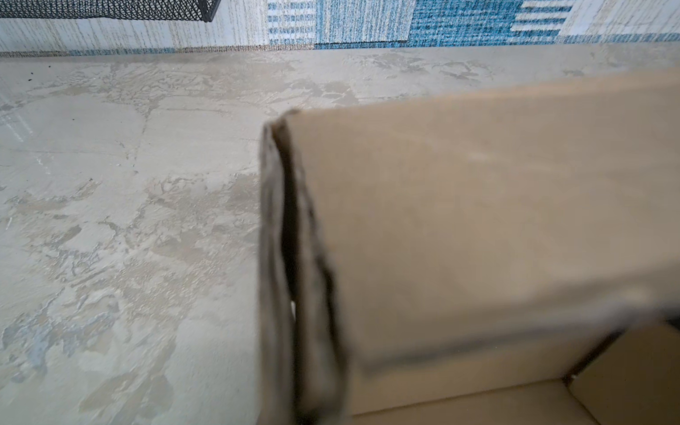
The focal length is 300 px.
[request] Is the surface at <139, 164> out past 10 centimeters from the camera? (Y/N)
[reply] Y.
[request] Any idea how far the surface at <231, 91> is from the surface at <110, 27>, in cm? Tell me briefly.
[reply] Close to 22.7 centimeters.
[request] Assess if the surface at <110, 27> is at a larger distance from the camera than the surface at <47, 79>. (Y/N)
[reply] Y.
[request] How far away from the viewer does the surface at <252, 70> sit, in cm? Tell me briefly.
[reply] 35.5 centimeters.
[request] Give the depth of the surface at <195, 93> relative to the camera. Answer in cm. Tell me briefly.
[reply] About 31.7 centimeters from the camera.
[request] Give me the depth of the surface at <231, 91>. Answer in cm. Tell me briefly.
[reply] About 32.4 centimeters.
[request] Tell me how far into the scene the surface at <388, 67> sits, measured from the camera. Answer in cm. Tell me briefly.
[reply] 37.6 centimeters, roughly.
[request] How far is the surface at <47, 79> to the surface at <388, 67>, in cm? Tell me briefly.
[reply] Estimated: 42.0 centimeters.
